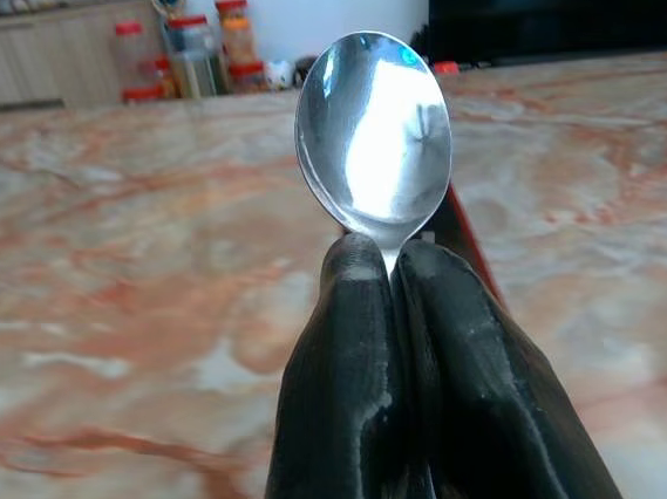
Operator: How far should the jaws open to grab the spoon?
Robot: Approximately 46 millimeters.
